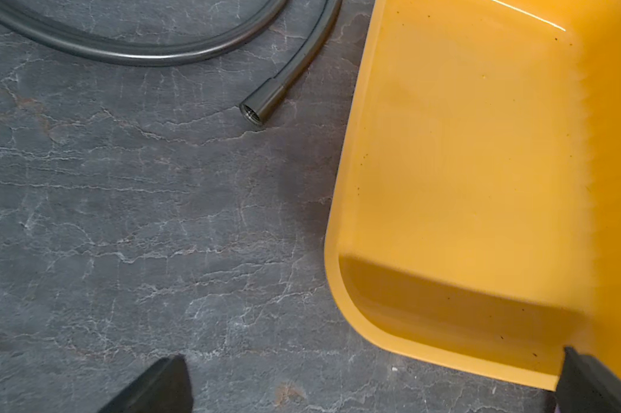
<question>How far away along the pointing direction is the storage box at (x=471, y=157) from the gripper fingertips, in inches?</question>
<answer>around 9.8 inches</answer>
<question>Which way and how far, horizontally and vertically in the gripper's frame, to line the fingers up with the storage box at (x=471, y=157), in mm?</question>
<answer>91 millimeters to the right, then 68 millimeters down</answer>
